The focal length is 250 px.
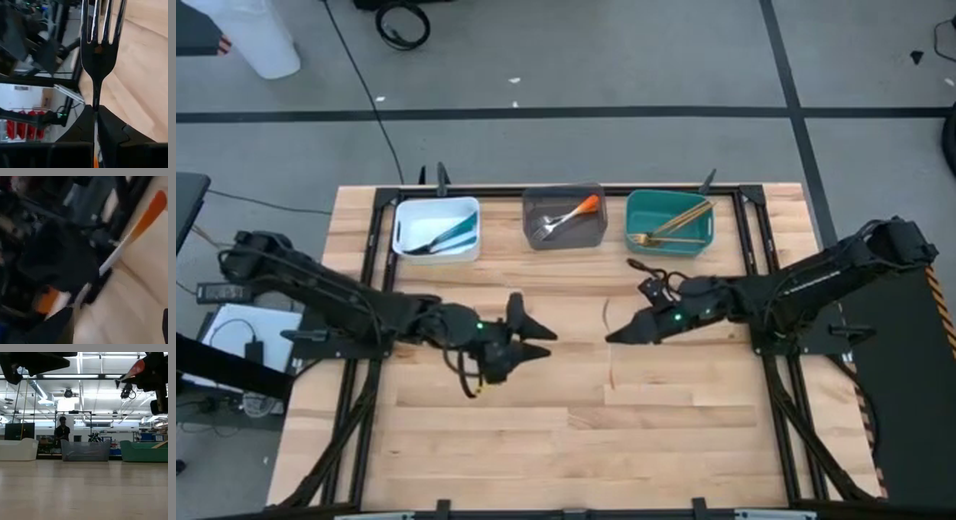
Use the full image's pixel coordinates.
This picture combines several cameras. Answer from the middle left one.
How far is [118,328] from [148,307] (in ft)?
0.286

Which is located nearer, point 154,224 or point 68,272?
point 68,272

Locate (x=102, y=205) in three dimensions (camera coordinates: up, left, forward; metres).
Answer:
(0.160, -0.056, 0.754)

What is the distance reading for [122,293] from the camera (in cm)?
50.5

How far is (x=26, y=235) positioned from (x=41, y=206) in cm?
236.9

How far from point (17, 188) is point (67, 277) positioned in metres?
2.253

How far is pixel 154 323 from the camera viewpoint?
391 mm

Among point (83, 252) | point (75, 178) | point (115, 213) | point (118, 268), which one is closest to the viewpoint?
point (83, 252)

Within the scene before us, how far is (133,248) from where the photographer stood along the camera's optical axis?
530mm

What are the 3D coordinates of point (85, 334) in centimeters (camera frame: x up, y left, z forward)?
(-17.5, -0.4, 58.1)

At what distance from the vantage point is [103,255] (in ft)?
1.961

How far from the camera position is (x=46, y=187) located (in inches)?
118.25

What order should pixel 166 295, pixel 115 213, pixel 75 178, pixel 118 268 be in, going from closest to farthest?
pixel 166 295, pixel 118 268, pixel 115 213, pixel 75 178

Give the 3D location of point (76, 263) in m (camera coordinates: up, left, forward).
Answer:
(-0.003, 0.007, 0.229)

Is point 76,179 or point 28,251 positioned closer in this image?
point 28,251

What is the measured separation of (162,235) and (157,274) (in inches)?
3.08

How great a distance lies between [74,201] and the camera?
9.351ft

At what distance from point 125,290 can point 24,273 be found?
0.957 ft

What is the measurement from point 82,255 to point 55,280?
39 mm

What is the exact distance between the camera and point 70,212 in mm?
2770

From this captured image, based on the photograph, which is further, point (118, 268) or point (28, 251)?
point (118, 268)

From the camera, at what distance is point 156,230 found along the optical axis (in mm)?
478

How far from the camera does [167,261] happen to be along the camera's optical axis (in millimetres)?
417
